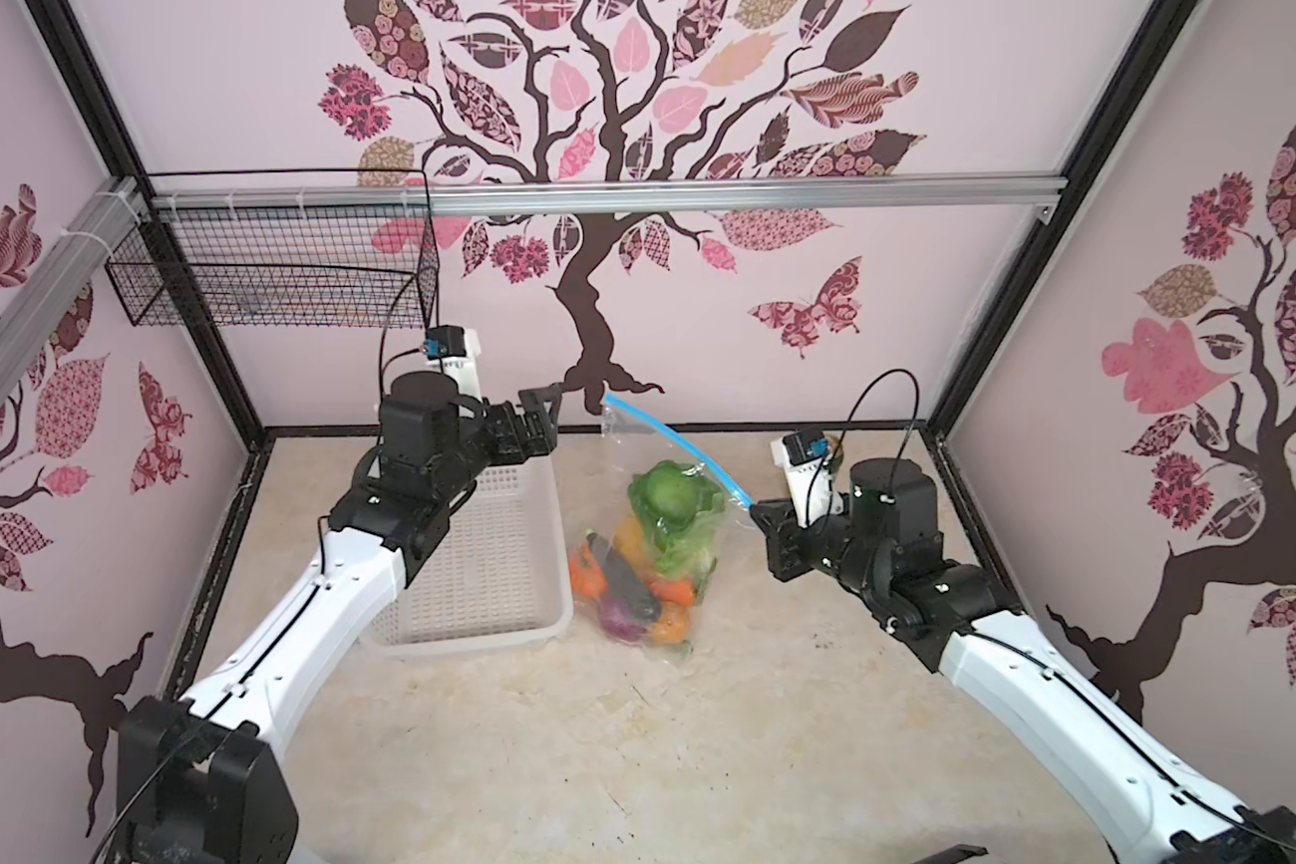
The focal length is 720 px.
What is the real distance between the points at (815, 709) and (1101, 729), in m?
0.476
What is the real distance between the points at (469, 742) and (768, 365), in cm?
74.8
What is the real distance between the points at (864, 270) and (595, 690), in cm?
72.6
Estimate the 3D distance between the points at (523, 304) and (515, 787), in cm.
68.7
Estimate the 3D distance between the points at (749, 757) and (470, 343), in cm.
59.7
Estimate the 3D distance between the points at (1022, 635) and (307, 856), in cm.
57.7
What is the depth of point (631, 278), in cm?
107.6
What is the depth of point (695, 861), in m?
0.814
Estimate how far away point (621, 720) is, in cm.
91.7
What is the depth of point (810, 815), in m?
0.848
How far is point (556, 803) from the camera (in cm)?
85.6
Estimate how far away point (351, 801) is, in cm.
86.9
